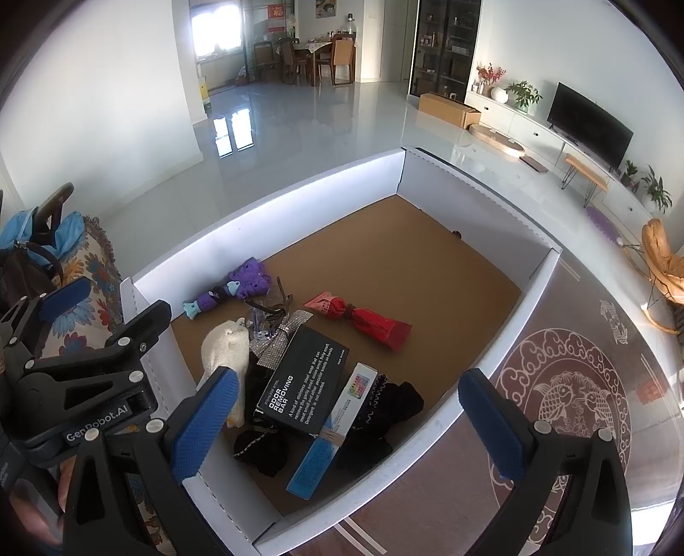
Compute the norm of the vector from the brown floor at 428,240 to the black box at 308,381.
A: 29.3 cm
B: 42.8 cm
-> A
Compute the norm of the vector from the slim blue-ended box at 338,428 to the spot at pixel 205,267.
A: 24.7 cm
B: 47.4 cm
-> A
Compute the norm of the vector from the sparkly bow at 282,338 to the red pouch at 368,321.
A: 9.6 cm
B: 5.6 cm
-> A
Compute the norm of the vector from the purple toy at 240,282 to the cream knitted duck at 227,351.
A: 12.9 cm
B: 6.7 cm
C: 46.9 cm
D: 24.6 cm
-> A
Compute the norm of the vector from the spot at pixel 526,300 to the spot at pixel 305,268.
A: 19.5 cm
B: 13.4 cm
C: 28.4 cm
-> C
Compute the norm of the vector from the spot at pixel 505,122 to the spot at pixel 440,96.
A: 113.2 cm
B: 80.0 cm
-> B
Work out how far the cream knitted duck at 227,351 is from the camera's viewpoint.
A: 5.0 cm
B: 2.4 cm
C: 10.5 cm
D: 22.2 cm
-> D
